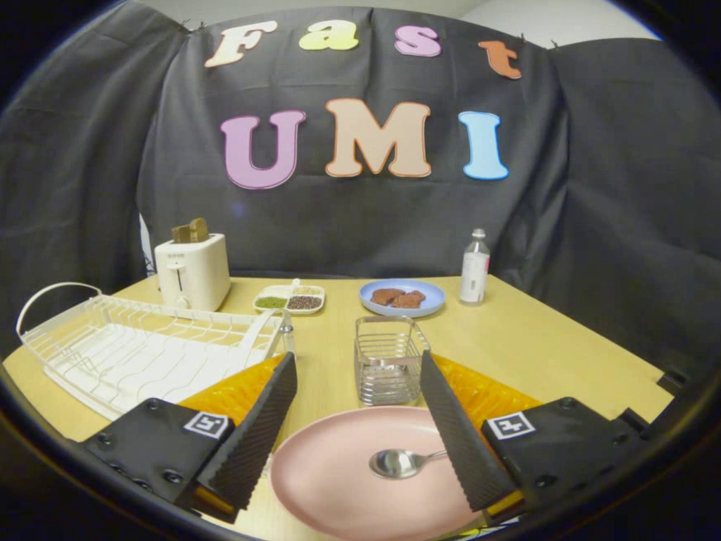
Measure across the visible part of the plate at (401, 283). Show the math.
Physical size ≈ 20.1 cm
Opposite edges: (359, 294), (444, 301)
Size in the image = √((444 − 359)² + (301 − 294)²) = 85 px
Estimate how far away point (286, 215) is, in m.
0.865
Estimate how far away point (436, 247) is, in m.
0.916
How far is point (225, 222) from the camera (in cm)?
83.8
